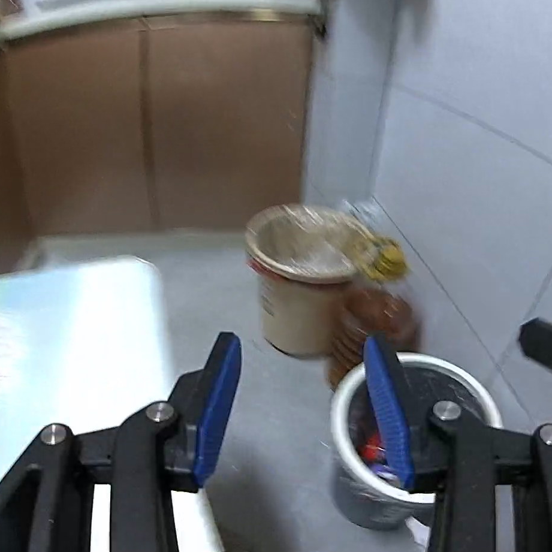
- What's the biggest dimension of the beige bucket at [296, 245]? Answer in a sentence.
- My estimate is 34.2 centimeters.
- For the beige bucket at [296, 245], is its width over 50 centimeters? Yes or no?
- No
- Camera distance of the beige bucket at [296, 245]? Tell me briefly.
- Somewhere near 88.8 centimeters.
